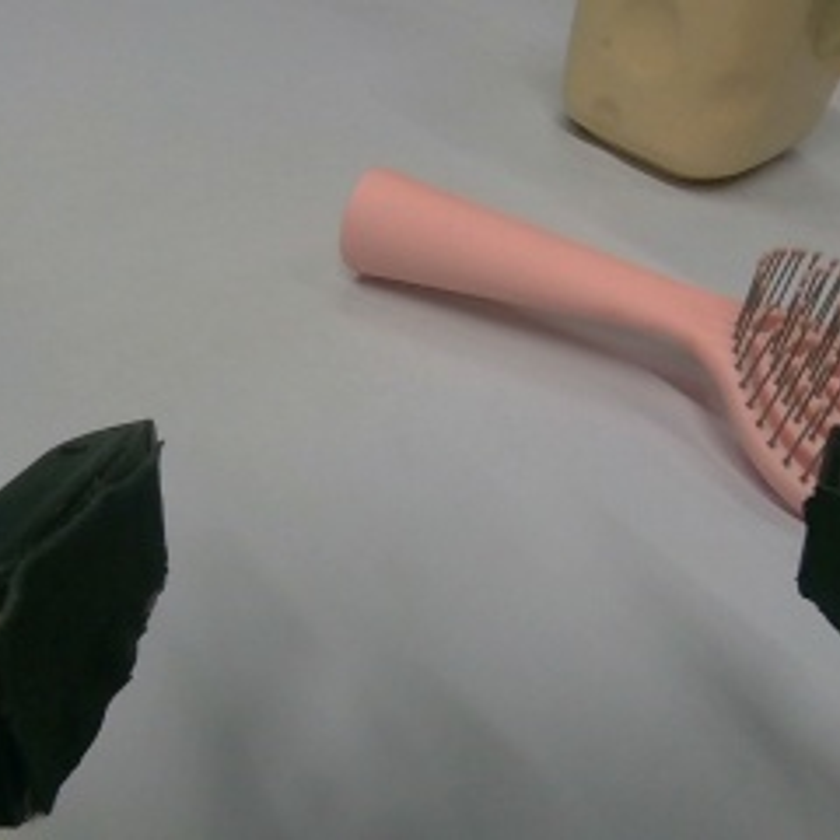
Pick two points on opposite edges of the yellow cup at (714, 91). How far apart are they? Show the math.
Physical size ≈ 9.5 cm
Opposite edges: (565, 91), (831, 91)
Apparent size = 831 - 565 = 266 px
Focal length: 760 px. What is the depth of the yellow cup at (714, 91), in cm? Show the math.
Distance = focal length * physical size / apparent size = 760 * 9.5 / 266 = 27.1 cm
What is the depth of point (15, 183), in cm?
25.4
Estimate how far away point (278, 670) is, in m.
0.141
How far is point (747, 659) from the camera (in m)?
0.148
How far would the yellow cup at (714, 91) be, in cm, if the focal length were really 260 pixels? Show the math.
Distance = focal length * physical size / apparent size = 260 * 9.5 / 266 = 9.3 cm
